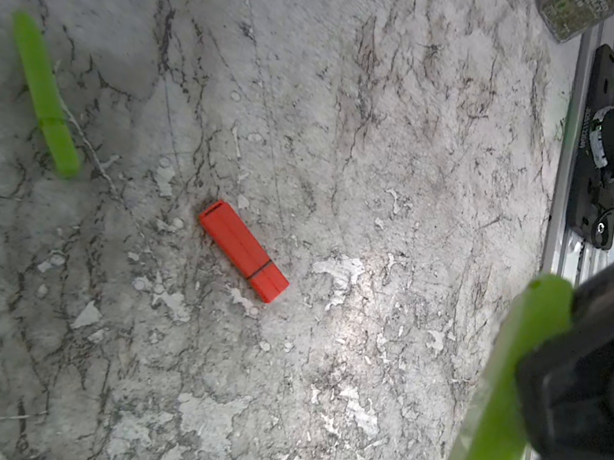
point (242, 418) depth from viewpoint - 25.9 cm
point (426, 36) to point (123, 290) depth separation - 10.4 cm
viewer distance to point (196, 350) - 25.7 cm
